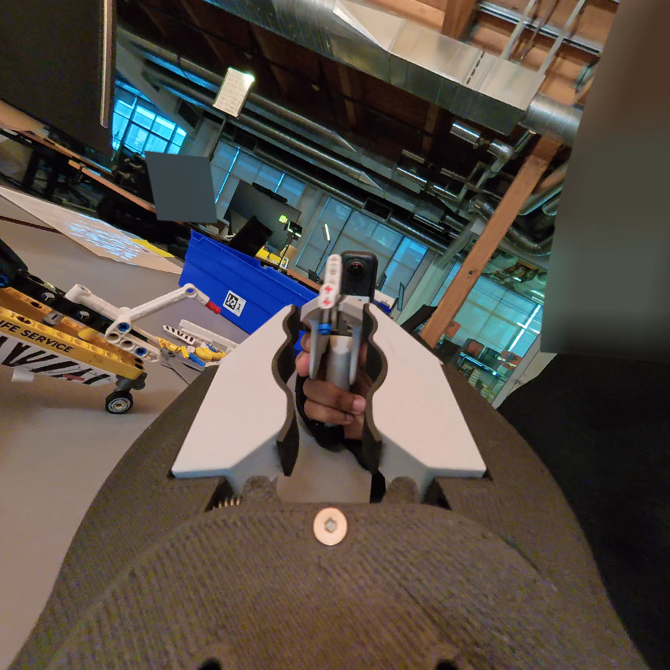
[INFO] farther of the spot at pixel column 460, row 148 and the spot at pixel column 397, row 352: the spot at pixel column 460, row 148
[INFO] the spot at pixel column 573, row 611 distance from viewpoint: 0.043 m
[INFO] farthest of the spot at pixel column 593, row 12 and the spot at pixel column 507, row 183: the spot at pixel column 507, row 183
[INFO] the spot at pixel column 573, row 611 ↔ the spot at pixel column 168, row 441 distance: 0.083 m
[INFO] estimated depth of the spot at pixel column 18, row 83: 0.294 m
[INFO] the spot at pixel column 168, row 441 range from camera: 0.069 m
